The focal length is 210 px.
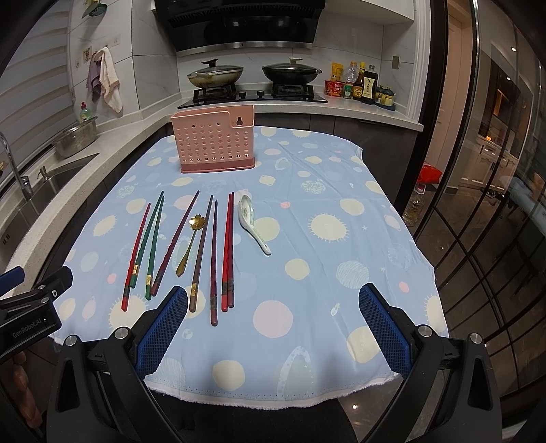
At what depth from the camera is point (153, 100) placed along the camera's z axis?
847 millimetres

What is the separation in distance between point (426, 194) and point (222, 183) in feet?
6.947

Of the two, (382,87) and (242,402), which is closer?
(242,402)

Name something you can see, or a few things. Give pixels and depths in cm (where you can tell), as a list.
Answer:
- gold flower spoon (189, 243): 31.3 cm
- pink perforated utensil holder (215, 141): 42.7 cm
- glass door (494, 204)
- white ceramic spoon (252, 223): 34.7 cm
- blue dotted tablecloth (324, 255): 30.1 cm

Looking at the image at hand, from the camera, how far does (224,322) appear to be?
226 mm

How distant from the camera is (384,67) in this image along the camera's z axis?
1.007 m

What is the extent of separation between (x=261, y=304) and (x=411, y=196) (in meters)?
1.470

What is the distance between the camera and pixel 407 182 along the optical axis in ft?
3.673

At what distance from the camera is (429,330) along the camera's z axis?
0.063 meters

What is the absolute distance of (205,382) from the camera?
6.72 inches

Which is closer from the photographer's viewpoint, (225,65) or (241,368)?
(241,368)

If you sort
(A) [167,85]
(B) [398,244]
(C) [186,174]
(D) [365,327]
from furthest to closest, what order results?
(A) [167,85] > (C) [186,174] > (B) [398,244] > (D) [365,327]

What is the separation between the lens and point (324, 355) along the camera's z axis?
0.648ft

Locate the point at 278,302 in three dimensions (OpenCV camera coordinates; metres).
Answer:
(0.006, 0.089, 0.247)

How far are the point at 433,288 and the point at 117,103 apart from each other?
4.293 feet

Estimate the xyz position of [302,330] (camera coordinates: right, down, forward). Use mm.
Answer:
(32, 115, 221)

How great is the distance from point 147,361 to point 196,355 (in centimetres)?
16.3

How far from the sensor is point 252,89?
3.930ft
